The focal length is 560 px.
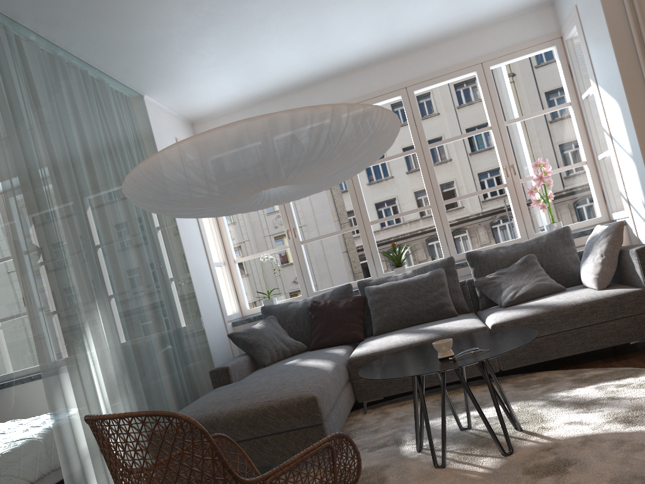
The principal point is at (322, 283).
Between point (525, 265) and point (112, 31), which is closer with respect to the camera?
point (112, 31)

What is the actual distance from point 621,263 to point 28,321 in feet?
11.6

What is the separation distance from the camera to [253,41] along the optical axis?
4.10 meters

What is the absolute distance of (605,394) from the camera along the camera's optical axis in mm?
2849

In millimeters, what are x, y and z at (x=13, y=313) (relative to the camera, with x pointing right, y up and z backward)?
(-1402, -134, -2527)

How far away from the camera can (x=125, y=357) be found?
331 cm

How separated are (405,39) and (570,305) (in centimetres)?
273

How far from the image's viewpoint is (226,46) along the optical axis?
13.3 feet

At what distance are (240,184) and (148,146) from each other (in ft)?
7.20

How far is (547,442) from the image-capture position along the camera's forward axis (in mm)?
2423

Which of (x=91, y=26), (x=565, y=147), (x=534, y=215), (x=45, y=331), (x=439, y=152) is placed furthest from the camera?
(x=439, y=152)

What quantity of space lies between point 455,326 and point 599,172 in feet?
7.16

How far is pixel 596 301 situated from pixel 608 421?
3.88ft

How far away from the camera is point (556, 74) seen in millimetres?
49590

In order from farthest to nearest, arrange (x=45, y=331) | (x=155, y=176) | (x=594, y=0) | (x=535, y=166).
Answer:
(x=535, y=166) → (x=594, y=0) → (x=45, y=331) → (x=155, y=176)

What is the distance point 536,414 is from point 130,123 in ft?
11.2

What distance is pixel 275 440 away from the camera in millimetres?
2839

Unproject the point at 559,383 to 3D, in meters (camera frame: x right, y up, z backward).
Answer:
(1.39, -0.58, -3.27)

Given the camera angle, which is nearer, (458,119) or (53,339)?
(53,339)

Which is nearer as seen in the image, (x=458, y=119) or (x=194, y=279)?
(x=194, y=279)

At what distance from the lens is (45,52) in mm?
3322

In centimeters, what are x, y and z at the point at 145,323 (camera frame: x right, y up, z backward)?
(-115, -26, -364)

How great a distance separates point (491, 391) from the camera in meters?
2.48
